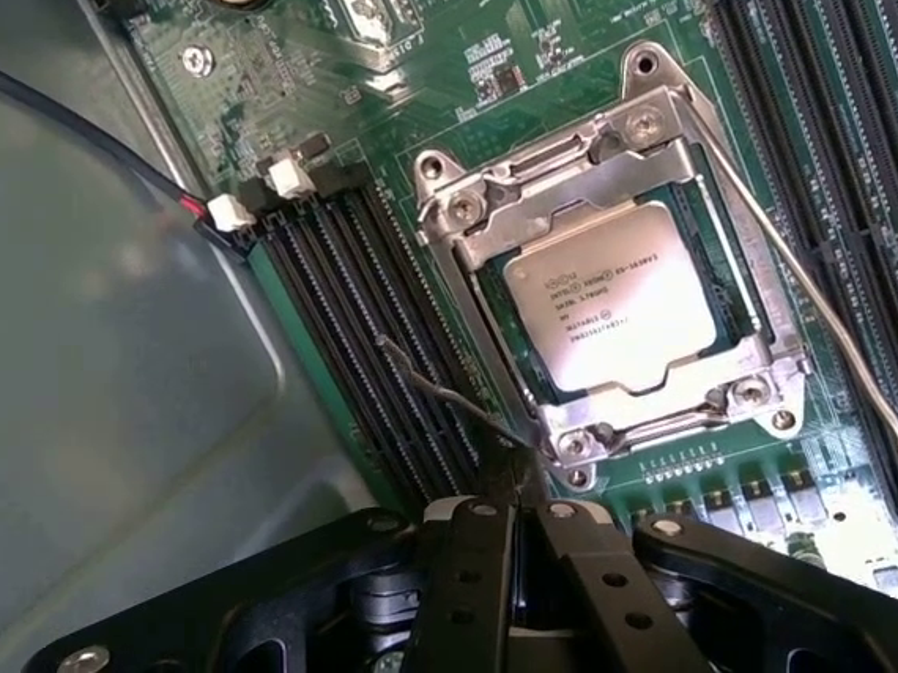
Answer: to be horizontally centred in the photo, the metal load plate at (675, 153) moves left.
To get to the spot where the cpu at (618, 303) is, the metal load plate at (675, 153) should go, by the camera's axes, 1 centimeter to the left, 3 centimeters down and 1 centimeter forward.
